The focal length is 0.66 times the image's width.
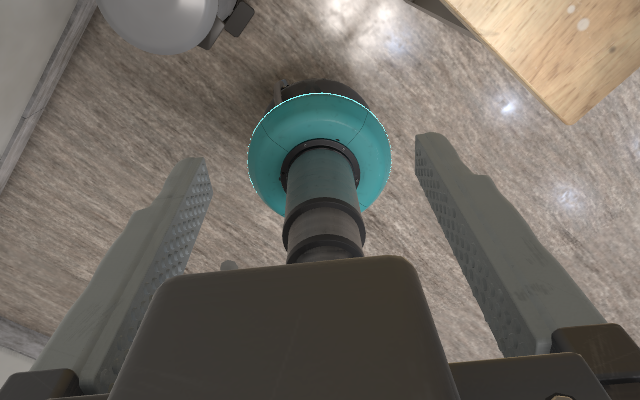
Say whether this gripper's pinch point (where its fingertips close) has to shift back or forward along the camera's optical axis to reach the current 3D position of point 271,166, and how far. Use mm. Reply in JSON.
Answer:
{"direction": "forward", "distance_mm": 854}

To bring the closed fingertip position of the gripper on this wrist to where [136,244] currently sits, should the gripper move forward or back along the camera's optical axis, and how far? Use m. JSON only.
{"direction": "back", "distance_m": 0.053}

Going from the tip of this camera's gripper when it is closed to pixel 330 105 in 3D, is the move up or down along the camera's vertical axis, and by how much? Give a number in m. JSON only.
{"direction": "up", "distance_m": 0.202}

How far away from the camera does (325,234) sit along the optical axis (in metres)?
0.700

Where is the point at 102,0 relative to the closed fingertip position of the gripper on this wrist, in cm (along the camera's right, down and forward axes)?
(-43.1, -38.4, 68.4)

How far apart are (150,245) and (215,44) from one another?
1.260 meters

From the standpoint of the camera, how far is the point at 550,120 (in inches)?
55.26

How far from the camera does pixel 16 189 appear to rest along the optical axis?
1.479 metres

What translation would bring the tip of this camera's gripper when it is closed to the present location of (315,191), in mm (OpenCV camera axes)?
(-5, -2, 643)

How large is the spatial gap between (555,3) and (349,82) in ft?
3.084

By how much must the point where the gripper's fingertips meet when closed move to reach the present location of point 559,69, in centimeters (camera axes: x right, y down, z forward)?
(25.1, -12.1, 27.3)

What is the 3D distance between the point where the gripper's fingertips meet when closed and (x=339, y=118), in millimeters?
821

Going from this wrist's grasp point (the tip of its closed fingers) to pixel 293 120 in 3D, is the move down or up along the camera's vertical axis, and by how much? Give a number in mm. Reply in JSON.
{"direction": "up", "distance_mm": 167}

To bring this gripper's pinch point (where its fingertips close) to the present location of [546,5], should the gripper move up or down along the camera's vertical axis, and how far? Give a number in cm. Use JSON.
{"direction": "up", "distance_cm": 17.3}

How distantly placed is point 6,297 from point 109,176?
769mm

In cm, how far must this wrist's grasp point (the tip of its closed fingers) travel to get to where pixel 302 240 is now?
54.4

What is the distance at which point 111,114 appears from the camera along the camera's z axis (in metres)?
1.353

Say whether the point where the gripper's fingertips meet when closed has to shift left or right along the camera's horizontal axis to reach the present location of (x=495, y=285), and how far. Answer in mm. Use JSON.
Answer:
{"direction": "right", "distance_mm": 42}

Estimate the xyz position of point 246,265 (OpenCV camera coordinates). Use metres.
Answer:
(-0.289, 0.257, 1.676)

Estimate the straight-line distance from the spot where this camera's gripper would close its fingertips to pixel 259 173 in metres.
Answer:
0.879
